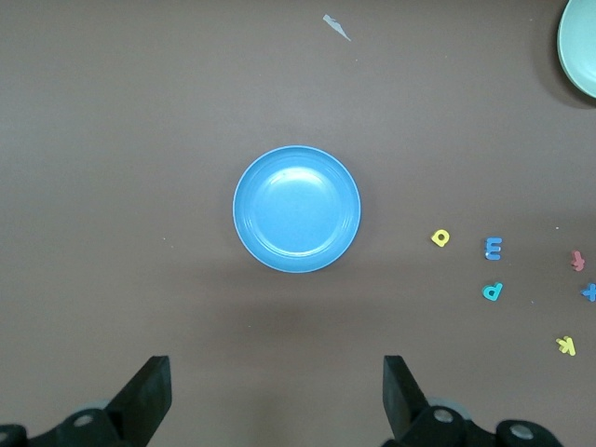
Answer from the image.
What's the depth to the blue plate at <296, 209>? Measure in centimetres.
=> The depth is 57.6 cm.
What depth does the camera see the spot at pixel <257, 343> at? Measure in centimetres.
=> Estimated at 61.0 cm.
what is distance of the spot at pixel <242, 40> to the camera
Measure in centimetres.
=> It's 55.2 cm away.
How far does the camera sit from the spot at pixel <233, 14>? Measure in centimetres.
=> Somewhere near 54.8 cm.
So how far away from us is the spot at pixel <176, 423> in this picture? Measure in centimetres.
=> The depth is 62.9 cm.
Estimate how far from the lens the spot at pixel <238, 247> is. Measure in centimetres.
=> Roughly 59.1 cm from the viewpoint.
